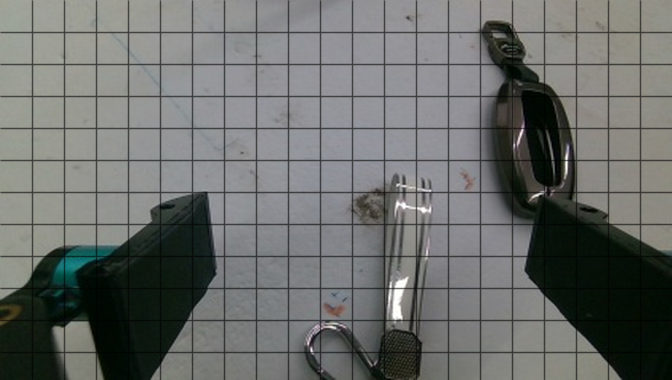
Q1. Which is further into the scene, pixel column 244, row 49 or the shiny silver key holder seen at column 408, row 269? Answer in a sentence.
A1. That's pixel column 244, row 49.

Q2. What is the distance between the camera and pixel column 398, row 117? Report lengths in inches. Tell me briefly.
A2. Approximately 8.0 inches.

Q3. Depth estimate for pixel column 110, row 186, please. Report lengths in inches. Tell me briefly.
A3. 6.8 inches or so.

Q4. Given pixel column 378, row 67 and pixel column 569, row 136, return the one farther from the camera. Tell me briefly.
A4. Farther: pixel column 378, row 67

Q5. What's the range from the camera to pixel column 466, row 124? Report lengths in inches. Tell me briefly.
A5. 8.1 inches.

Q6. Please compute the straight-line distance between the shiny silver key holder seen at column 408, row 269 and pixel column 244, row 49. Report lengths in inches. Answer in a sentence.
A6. That's roughly 6.9 inches.

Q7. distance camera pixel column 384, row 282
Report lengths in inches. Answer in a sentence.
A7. It's roughly 6.1 inches from the lens.

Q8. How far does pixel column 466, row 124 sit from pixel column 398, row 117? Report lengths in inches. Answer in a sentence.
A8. I'd say 1.6 inches.

